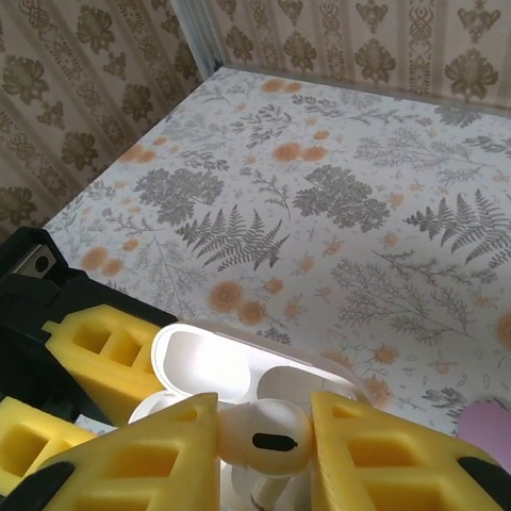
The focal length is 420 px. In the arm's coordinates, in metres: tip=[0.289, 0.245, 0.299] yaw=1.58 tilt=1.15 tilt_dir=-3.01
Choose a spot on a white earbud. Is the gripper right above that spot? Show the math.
White earbud: pixel (263, 434)
Going straight down, the gripper lands at: (263, 413)
Offset right in the picture ≈ 0.004 m
Offset up in the picture ≈ -0.009 m
Picture right, in the arm's axes = (cos(yaw), sin(yaw)) = (cos(1.58), sin(1.58)) = (-0.009, 1.000)
Picture up, in the arm's axes = (-sin(yaw), cos(yaw)) = (-1.000, -0.009)
Move = offset right * picture right + offset up * picture up = 0.004 * (-0.009, 1.000) + (-0.009) * (-1.000, -0.009) = (0.009, 0.004) m
Target = tip + move = (0.289, 0.245) + (0.009, 0.004) = (0.298, 0.249) m
Distance to move = sqrt(0.009^2 + 0.004^2) = 0.010 m
Lined up (within 0.02 m)? 0.010 < 0.02, so yes
